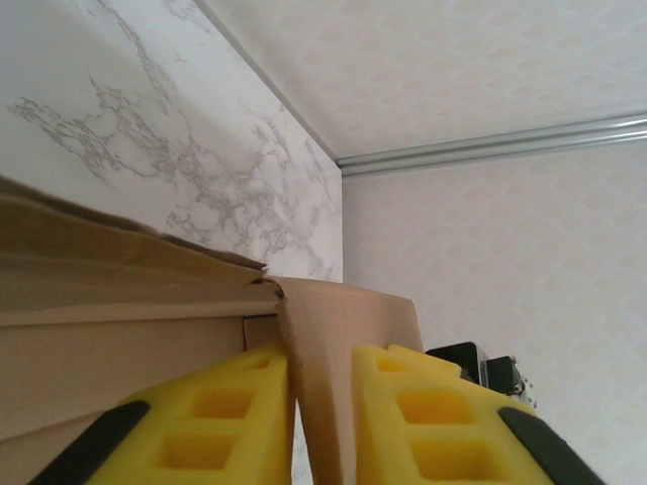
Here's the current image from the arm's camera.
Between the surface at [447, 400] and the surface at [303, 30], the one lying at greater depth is the surface at [303, 30].
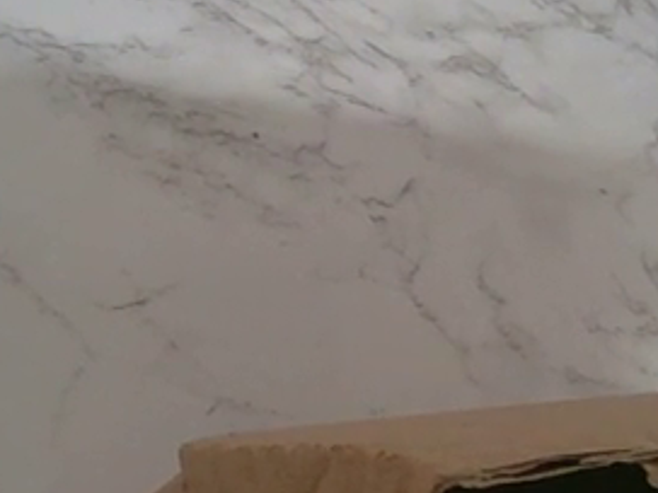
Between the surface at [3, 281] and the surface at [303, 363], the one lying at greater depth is the surface at [303, 363].
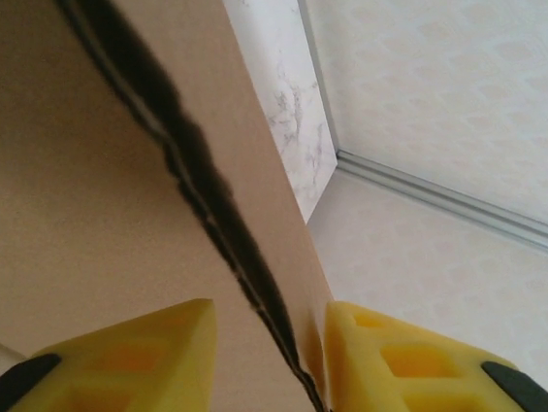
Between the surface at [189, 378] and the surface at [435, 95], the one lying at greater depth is the surface at [435, 95].
